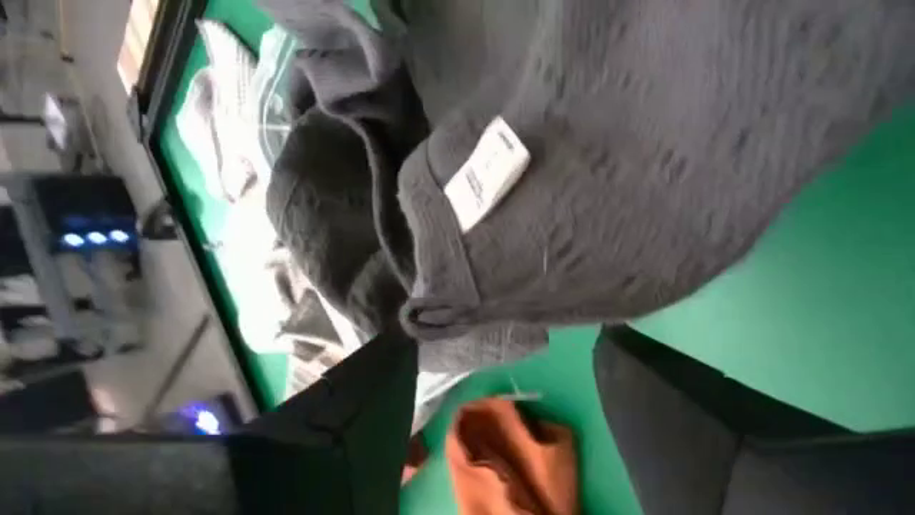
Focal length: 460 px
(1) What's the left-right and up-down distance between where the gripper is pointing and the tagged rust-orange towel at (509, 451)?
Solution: 0.024 m to the right and 0.189 m down should do it.
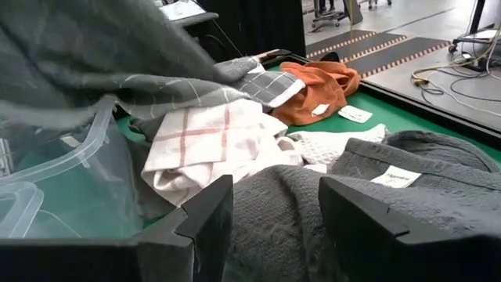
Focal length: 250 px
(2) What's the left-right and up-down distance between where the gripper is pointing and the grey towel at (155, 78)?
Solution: 0.134 m to the left and 0.019 m up should do it.
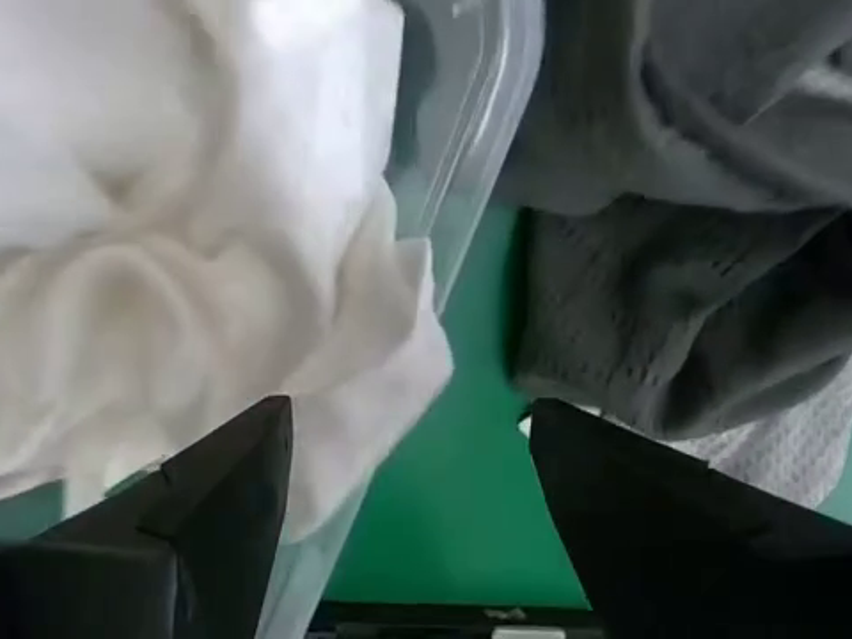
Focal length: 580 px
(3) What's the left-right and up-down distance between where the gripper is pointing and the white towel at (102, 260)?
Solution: 0.098 m to the left and 0.009 m up should do it.
